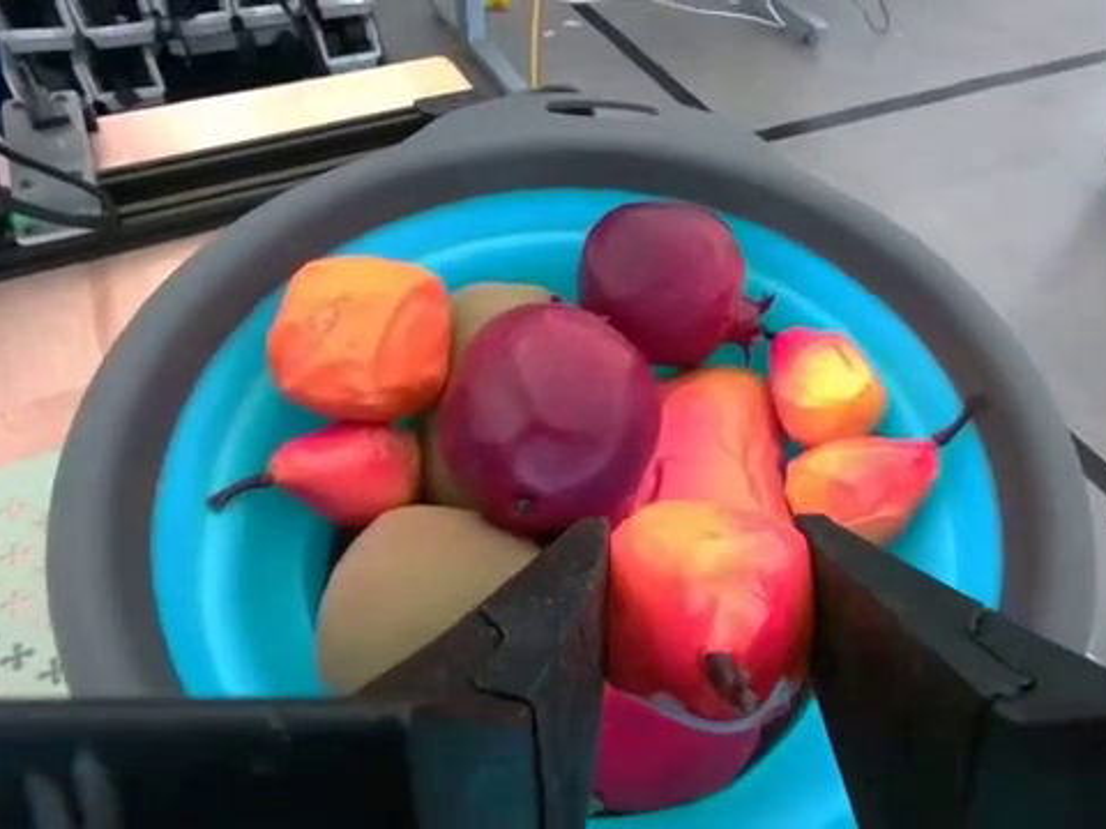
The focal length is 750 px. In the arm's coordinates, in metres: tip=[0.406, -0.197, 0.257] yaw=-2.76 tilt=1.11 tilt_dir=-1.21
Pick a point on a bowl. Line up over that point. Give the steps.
Bowl: pixel (116, 461)
Going straight down, the gripper lands at: (697, 547)
Error right in the picture: about -0.105 m
Error up in the picture: about 0.027 m
Picture right, in the arm's axes = (cos(yaw), sin(yaw)) = (cos(-2.76), sin(-2.76)) = (-0.928, -0.372)
Picture up, in the arm's axes = (-sin(yaw), cos(yaw)) = (0.372, -0.928)
Move = error right * picture right + error up * picture up = -0.105 * (-0.928, -0.372) + 0.027 * (0.372, -0.928) = (0.107, 0.014) m
Target = tip + move = (0.406, -0.197) + (0.107, 0.014) = (0.513, -0.183) m
Distance to move = sqrt(0.107^2 + 0.014^2) = 0.108 m
Lined up before the move (within 0.02 m)? 0.108 >= 0.02, so no
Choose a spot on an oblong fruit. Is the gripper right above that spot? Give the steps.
Oblong fruit: pixel (708, 574)
Going straight down, the gripper lands at: (697, 547)
Error right in the picture: about -0.002 m
Error up in the picture: about -0.014 m
Picture right, in the arm's axes = (cos(yaw), sin(yaw)) = (cos(-2.76), sin(-2.76)) = (-0.928, -0.372)
Picture up, in the arm's axes = (-sin(yaw), cos(yaw)) = (0.372, -0.928)
Move = error right * picture right + error up * picture up = -0.002 * (-0.928, -0.372) + (-0.014) * (0.372, -0.928) = (-0.003, 0.014) m
Target = tip + move = (0.406, -0.197) + (-0.003, 0.014) = (0.403, -0.183) m
Distance to move = sqrt((-0.003)^2 + 0.014^2) = 0.014 m
Lined up (within 0.02 m)? 0.014 < 0.02, so yes
